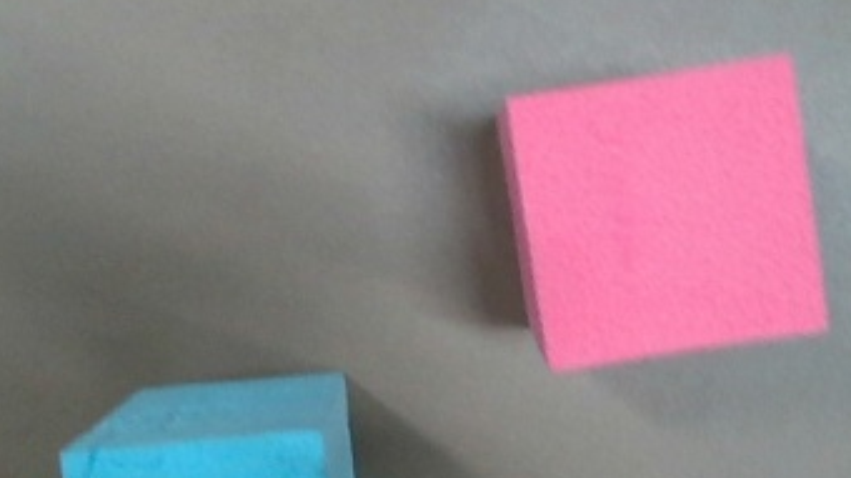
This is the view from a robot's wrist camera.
**Question:** Before I do anything, I need to know how wide the deep pink block is. (Unit: cm) Digits only.
**Answer:** 6.2

